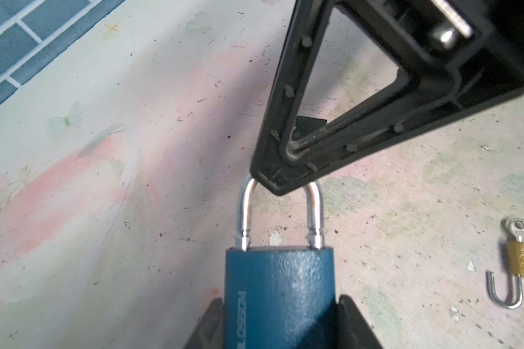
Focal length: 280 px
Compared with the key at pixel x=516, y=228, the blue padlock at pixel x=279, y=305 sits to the left in the photo.
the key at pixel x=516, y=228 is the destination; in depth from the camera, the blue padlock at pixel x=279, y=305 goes farther
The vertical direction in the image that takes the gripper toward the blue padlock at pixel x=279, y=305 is up.
